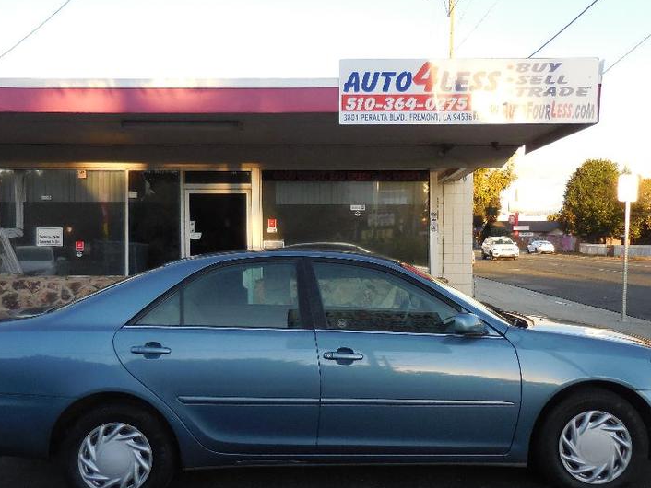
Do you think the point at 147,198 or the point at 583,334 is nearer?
the point at 583,334

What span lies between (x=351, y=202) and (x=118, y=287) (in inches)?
242

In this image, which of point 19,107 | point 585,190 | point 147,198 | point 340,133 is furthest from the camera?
point 585,190

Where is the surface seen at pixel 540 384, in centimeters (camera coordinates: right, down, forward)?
(128, 84, 402)

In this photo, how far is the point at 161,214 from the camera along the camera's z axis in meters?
9.96

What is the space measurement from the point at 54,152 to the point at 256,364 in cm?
689

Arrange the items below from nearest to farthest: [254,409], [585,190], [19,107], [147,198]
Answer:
1. [254,409]
2. [19,107]
3. [147,198]
4. [585,190]

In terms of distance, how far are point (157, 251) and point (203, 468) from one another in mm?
6332

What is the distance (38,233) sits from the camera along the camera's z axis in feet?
32.4

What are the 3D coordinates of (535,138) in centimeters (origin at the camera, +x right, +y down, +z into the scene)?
(258, -130, 833)

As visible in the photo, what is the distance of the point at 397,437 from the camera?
13.2 feet

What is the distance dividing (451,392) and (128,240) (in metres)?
6.99

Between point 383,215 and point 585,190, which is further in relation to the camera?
point 585,190

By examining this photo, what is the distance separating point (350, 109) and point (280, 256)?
126 inches

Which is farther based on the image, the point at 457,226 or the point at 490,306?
the point at 457,226

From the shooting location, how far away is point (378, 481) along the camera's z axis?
4.51 metres

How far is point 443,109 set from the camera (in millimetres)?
7111

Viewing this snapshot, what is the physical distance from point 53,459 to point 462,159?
6815 millimetres

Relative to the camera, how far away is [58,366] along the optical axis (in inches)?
154

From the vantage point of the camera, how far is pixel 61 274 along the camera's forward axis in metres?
9.90

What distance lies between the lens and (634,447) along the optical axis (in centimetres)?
411

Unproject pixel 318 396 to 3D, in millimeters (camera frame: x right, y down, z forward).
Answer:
(-41, 895, 3947)

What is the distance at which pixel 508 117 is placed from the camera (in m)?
7.06
